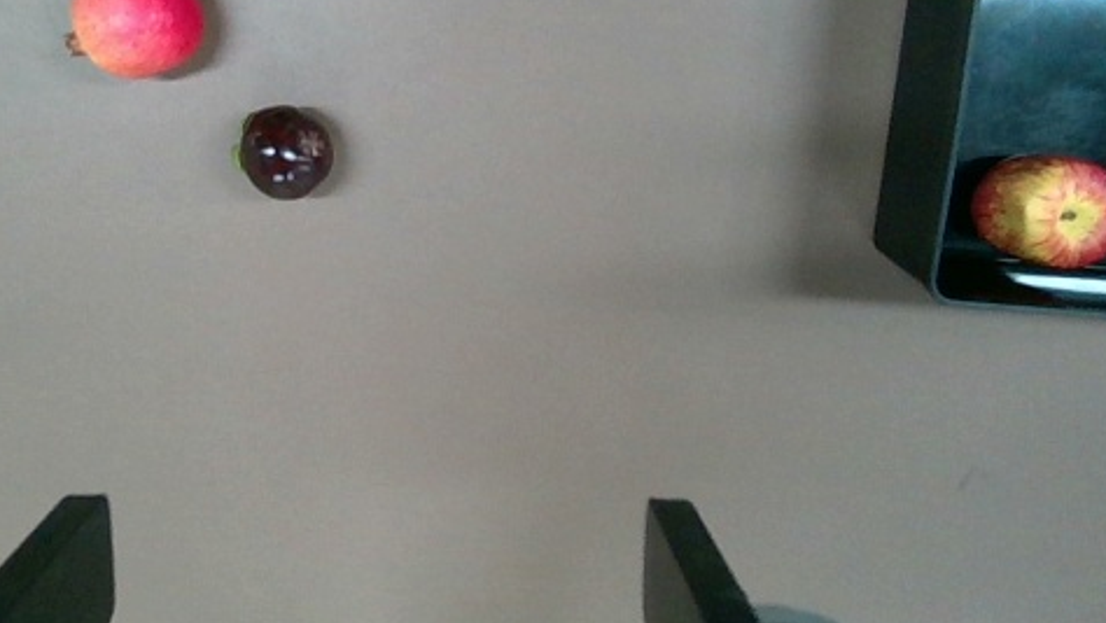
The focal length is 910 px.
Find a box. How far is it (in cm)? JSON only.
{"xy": [1037, 47], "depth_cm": 57.8}
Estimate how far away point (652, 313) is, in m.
0.623
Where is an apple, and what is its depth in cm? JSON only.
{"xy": [1051, 211], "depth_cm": 52.8}
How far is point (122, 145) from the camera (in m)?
0.628
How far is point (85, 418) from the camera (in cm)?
66.4
